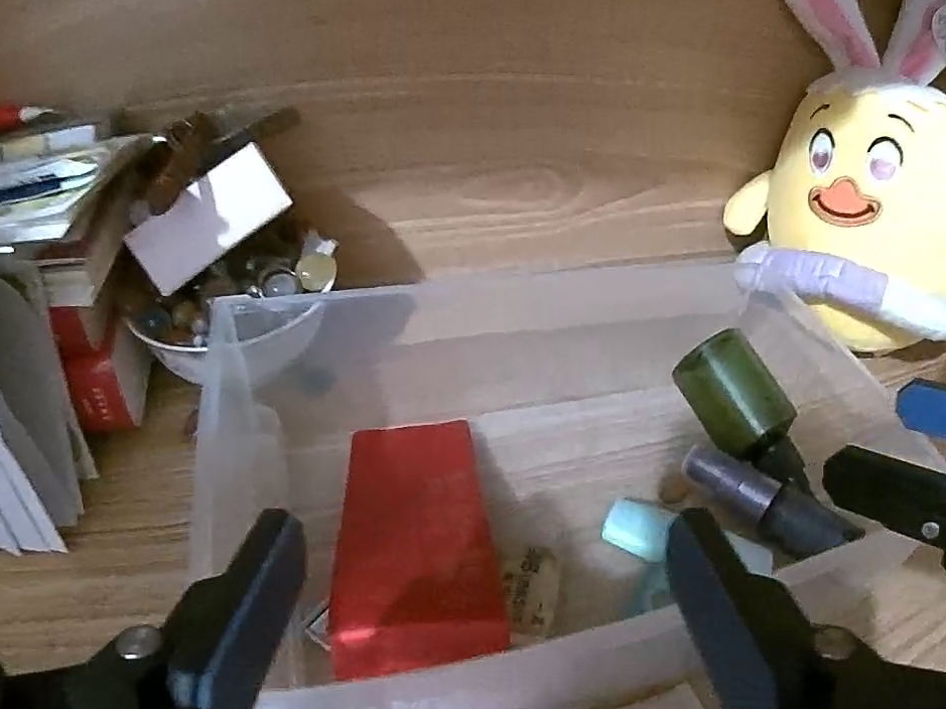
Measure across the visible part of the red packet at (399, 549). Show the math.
Real size ~ 5.4 cm
Endpoints: (335, 558), (490, 537)
Size in pixels = sqrt((490 - 335)**2 + (558 - 537)**2) = 156 px
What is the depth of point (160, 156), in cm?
26.0
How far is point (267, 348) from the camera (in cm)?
24.7
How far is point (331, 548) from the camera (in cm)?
23.7
